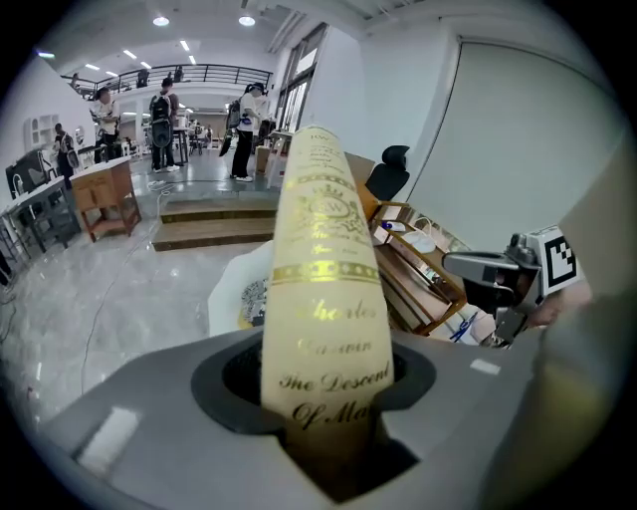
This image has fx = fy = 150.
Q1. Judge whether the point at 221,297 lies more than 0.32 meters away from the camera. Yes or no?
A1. yes

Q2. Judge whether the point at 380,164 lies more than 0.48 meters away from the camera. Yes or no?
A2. yes

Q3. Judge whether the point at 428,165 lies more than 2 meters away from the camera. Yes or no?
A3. no

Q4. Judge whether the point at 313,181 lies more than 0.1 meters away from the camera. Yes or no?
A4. no

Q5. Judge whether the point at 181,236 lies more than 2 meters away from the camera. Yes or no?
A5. no

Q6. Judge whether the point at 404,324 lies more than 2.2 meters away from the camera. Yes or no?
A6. no

